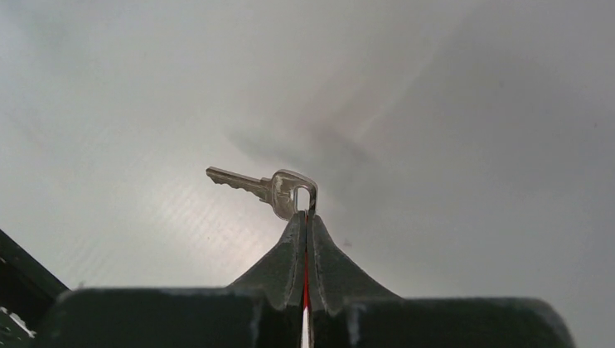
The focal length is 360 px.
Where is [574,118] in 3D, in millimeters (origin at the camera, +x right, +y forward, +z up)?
(128, 169, 27)

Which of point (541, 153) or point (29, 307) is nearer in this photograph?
point (541, 153)

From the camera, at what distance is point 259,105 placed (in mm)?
184

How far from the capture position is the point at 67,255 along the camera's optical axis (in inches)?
8.08

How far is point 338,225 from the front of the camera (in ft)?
0.610

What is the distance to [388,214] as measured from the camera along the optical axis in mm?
183

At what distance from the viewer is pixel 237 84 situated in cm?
18.4

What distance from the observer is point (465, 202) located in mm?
178

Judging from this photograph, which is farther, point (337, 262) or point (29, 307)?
point (29, 307)

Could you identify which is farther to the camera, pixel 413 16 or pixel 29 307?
pixel 29 307

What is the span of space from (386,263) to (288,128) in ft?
0.285

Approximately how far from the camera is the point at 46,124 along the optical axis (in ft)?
0.649

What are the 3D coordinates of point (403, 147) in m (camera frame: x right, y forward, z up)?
(0.048, 0.178, 0.013)

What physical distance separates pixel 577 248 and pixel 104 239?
0.252 m

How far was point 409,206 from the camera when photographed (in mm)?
181

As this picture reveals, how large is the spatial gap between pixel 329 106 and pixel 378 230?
0.068 m

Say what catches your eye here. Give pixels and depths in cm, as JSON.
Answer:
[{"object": "silver key", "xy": [266, 186], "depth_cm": 16.9}]

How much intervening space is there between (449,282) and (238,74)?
0.501ft
